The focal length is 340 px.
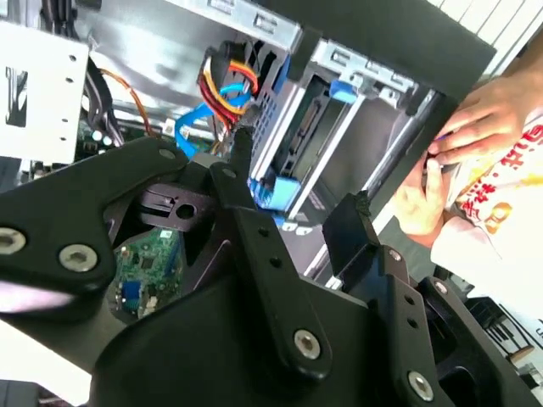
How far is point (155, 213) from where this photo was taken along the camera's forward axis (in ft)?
0.32

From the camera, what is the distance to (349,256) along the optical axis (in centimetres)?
12.5

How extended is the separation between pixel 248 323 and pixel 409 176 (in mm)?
460

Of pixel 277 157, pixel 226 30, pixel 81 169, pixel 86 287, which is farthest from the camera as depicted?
pixel 226 30

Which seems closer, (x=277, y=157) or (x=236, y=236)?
(x=236, y=236)

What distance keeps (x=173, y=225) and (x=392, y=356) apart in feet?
0.22

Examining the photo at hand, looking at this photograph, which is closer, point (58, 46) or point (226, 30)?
point (58, 46)

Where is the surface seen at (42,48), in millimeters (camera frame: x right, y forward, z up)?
(-93, 136, 62)

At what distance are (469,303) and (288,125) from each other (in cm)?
350.3

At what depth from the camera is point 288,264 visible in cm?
8.1

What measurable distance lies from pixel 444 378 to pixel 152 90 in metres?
0.32

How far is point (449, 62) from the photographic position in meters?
0.20

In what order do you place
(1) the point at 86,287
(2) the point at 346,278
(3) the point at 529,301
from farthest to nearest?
1. (3) the point at 529,301
2. (2) the point at 346,278
3. (1) the point at 86,287

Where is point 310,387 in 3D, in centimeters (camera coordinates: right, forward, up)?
(0.7, 6.1, -3.4)

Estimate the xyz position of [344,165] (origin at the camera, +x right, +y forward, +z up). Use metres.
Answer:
(0.069, 0.310, 0.033)

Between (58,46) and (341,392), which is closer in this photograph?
(341,392)

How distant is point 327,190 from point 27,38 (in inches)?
9.97

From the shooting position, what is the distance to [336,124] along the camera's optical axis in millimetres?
228

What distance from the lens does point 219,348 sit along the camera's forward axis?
62 mm

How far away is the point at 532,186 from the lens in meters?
0.61

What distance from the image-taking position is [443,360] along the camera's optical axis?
0.319ft

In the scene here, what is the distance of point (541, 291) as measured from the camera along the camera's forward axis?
63.0 cm

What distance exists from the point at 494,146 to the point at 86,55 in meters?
0.47
